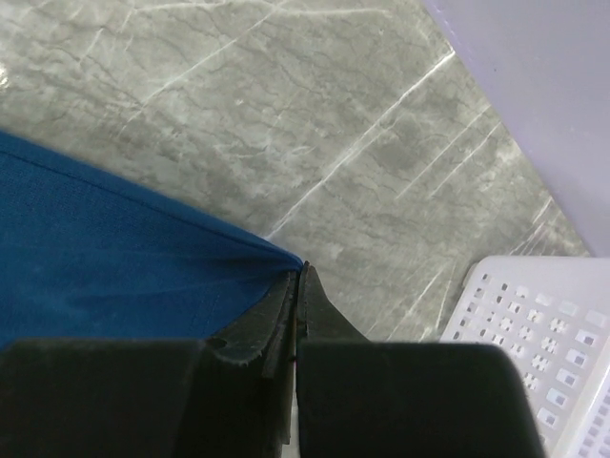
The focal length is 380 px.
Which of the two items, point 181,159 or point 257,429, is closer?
point 257,429

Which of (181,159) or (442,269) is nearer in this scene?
(181,159)

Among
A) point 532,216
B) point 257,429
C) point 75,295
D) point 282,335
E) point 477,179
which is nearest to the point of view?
point 257,429

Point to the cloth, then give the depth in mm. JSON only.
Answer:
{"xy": [114, 258], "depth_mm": 152}

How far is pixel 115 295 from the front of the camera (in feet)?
0.514

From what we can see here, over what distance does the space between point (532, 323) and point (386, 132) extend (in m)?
0.130

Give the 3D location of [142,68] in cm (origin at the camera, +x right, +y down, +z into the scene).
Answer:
(-6.3, -5.9, 13.7)

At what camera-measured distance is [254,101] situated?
161mm

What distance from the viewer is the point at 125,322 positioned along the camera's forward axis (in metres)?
0.162

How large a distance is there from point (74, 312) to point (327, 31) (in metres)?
0.163

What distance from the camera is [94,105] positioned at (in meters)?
0.133

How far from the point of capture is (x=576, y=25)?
0.163 metres

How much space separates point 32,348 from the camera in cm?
3.4

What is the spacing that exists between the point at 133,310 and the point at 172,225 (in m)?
0.041

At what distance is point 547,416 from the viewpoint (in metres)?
0.172

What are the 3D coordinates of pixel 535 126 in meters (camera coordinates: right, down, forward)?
(0.143, -0.065, 0.239)

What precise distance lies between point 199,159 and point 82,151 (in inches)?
1.65

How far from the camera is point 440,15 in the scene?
7.74 inches
